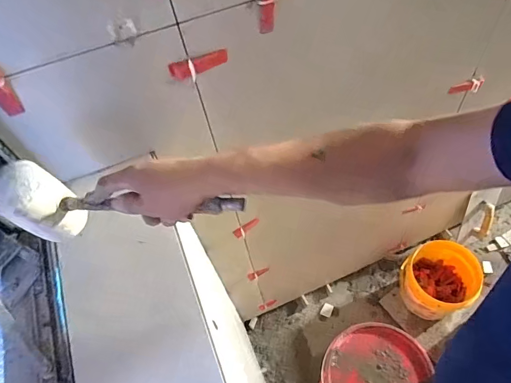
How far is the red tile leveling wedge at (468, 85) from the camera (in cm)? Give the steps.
Endpoints: (450, 87), (483, 84)
True size ≈ 7.6 cm
Size in pixels = √((483 − 450)² + (87 − 84)²) = 33 px
Focal length ≈ 380 px
Distance = focal length × true size ÷ size in pixels = 380 × 7.6 ÷ 33 = 87.5 cm
